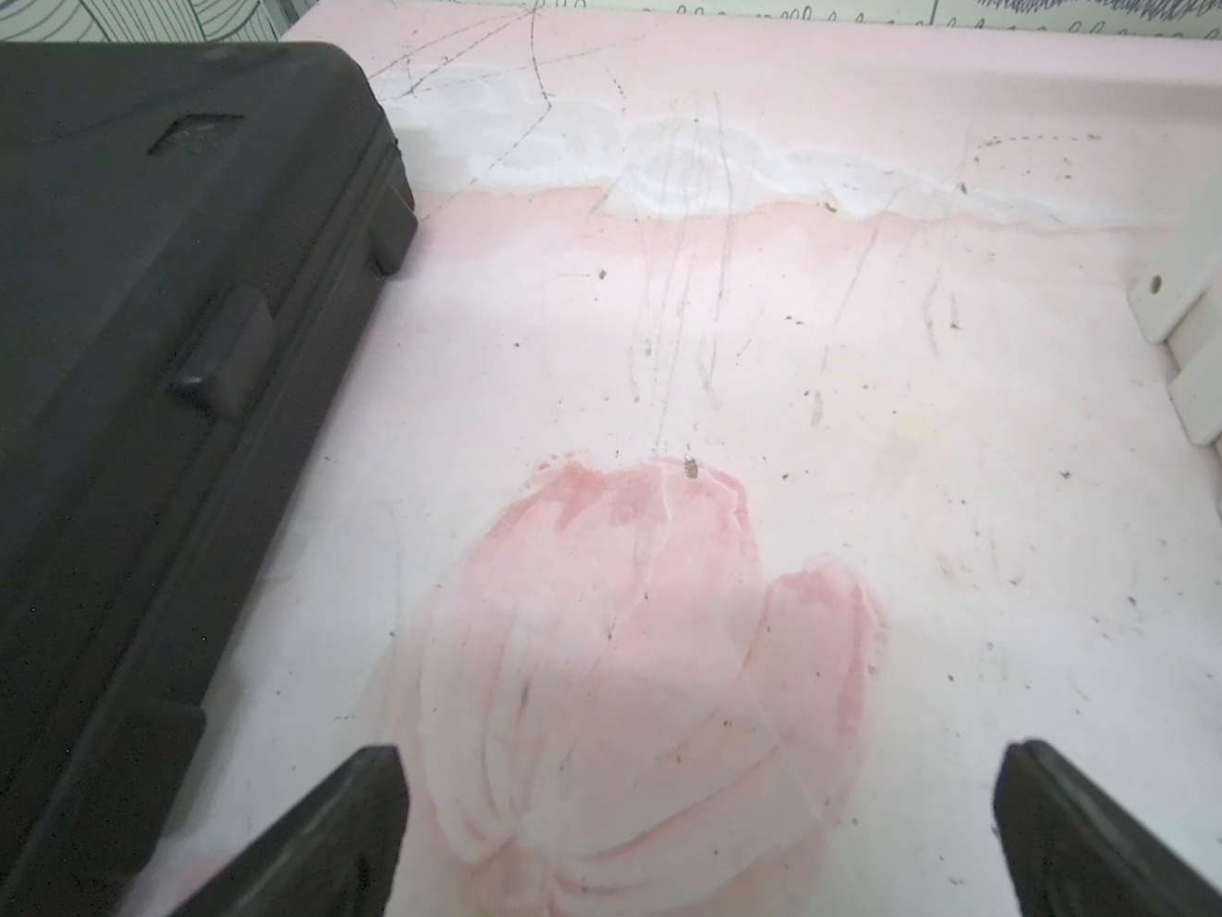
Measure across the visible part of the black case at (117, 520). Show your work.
Physical span ≈ 22.0 cm
Edge pixels: (117, 47), (117, 897)
Span in pixels = 897 - 47 = 850 px
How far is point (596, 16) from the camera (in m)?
0.353
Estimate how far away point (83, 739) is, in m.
0.113
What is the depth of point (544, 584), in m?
0.165
